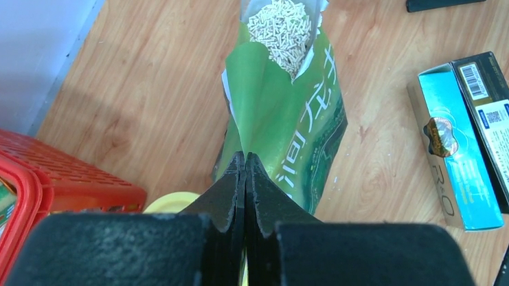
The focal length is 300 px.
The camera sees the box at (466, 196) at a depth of 0.330 m.
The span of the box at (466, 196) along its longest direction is 0.189 m.
